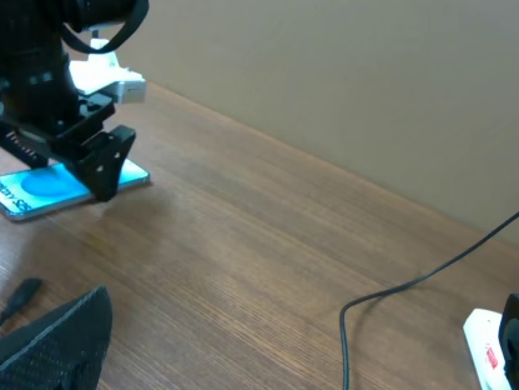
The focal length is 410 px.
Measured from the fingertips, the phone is 38.0 centimetres away.
